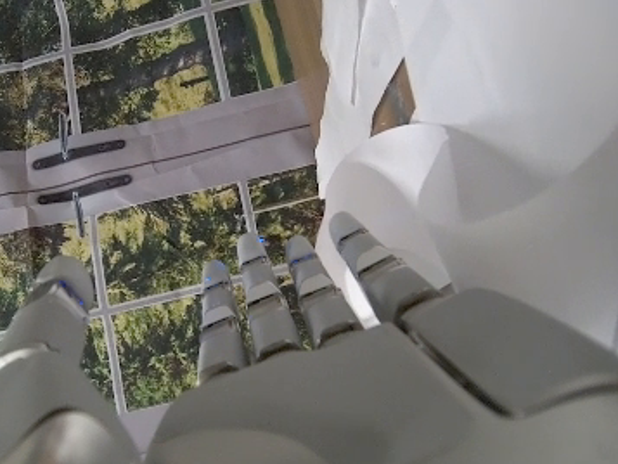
Say the depth of the white receipt paper near column 515, row 90.
Approx. 14.9cm.
farther from camera: point column 412, row 168 or point column 610, row 73?
Point column 412, row 168.
Depth reading at point column 300, row 70?
Approx. 47.8cm.
what depth is point column 111, row 45 at
Approx. 49.0cm.
How far do you reckon the white receipt paper near column 515, row 90 is from point column 610, row 73?
Approx. 3.6cm.
i need the depth for point column 476, row 28
Approx. 15.8cm.
Please verify whether the lens is less than 30cm from point column 172, row 111.
No.
What's the depth of point column 547, row 255 in this frame?
Approx. 10.3cm.
